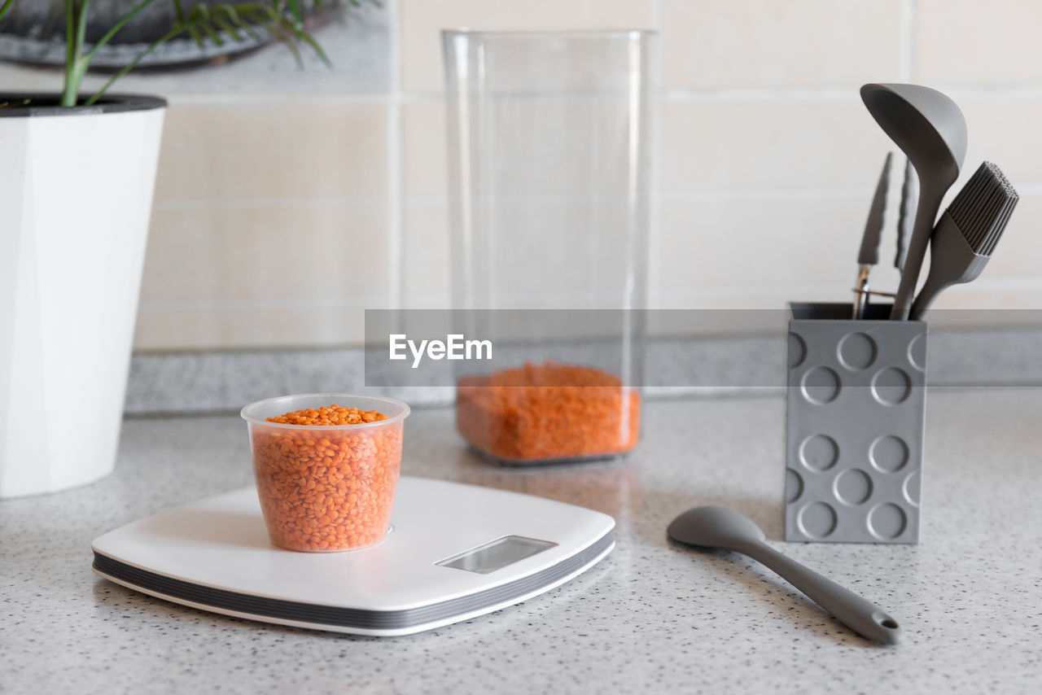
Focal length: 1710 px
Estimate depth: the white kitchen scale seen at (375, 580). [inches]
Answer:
30.5 in
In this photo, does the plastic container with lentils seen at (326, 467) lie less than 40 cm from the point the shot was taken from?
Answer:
no
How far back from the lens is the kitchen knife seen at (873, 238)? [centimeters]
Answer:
86.8 cm
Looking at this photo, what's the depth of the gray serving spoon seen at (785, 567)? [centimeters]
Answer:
81.2 cm
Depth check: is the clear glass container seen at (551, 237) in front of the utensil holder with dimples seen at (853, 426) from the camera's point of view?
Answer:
no
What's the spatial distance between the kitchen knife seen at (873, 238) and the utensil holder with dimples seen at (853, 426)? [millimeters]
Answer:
98 mm
